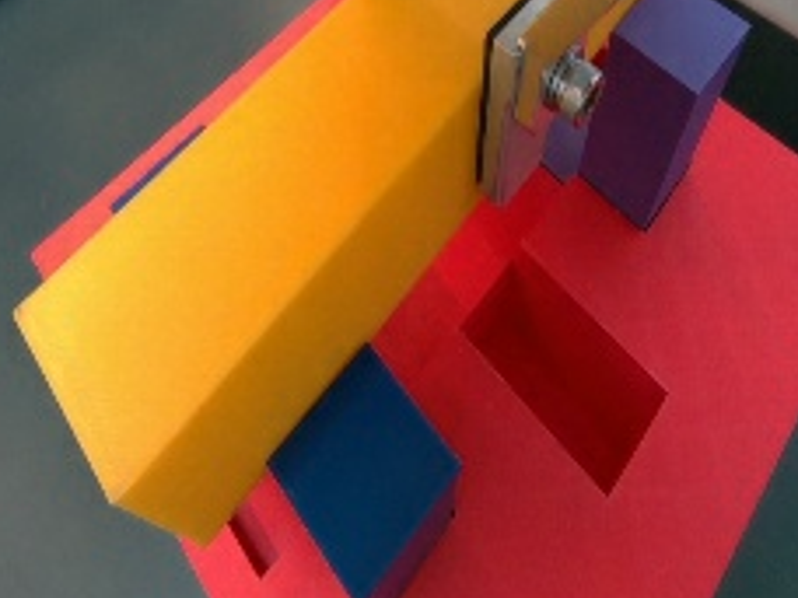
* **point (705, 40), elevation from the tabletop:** 10.8 centimetres
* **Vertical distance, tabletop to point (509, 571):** 5.4 centimetres
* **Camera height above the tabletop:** 22.8 centimetres
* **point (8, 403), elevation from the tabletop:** 0.0 centimetres
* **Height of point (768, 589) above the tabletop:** 0.0 centimetres
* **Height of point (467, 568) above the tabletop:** 5.4 centimetres
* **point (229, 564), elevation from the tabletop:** 5.5 centimetres
